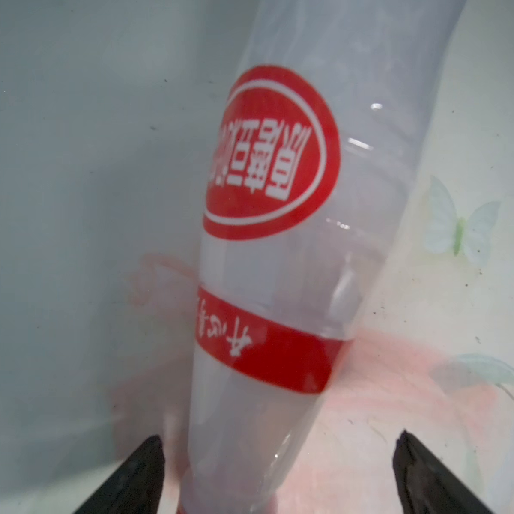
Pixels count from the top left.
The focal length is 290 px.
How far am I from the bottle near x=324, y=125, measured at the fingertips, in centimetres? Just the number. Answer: 8.9
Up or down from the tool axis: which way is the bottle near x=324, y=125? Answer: up
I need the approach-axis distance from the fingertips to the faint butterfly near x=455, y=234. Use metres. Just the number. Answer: 0.066
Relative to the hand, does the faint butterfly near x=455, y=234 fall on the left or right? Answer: right
